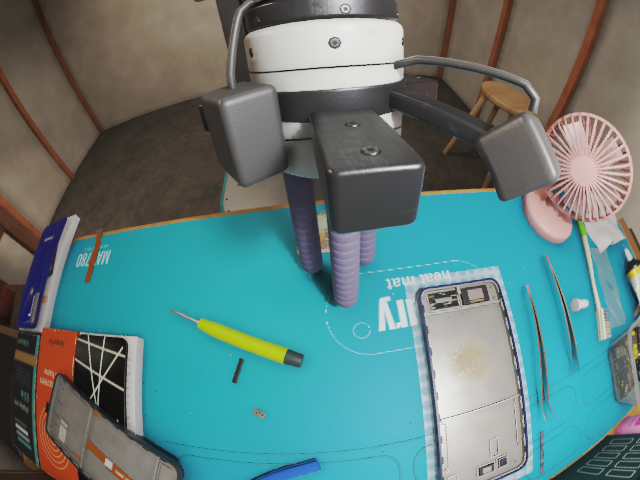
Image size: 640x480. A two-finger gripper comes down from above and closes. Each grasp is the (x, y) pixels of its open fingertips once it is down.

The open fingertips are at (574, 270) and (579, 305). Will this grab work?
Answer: No

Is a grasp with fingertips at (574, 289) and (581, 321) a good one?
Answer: Yes

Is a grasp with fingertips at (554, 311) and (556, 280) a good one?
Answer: No

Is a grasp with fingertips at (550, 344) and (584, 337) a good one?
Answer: Yes

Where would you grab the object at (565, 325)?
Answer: [[544, 295], [566, 294]]

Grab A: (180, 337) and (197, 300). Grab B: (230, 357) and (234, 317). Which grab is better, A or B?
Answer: B

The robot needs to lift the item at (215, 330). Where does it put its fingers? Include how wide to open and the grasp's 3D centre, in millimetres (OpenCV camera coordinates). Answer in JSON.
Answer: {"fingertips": [[222, 356], [238, 316]], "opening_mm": 34, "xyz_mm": [-68, 73, 184]}

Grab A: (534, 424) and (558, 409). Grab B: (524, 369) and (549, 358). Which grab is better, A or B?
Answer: B

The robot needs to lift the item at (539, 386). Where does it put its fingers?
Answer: [[523, 357], [548, 349]]

